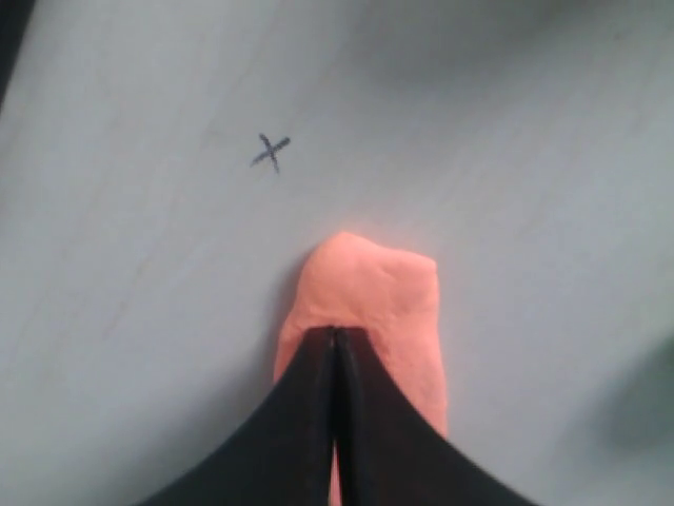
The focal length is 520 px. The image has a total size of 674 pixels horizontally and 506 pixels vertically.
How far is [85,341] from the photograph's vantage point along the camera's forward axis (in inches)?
4.48

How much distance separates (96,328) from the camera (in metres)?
0.113

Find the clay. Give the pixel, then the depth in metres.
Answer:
(364,284), 0.110 metres

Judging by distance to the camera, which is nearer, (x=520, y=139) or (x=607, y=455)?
(x=520, y=139)

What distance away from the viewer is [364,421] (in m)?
0.079

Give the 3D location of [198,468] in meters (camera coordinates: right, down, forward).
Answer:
(-0.017, 0.030, 0.065)

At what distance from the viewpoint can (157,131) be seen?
0.334 feet

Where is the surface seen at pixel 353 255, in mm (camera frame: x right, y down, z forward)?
(4, 5, 109)

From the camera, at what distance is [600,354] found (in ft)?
0.419

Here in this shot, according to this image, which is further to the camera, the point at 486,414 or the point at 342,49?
the point at 486,414

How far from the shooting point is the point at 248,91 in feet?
0.332

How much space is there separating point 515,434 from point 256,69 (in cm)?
10.8

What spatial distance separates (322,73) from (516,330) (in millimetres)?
74

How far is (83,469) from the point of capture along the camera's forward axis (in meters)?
0.124

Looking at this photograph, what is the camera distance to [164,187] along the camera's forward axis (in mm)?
105

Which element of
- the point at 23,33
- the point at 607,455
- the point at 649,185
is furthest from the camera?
the point at 607,455

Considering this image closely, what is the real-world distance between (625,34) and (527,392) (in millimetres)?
84

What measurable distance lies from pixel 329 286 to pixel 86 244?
0.166 feet
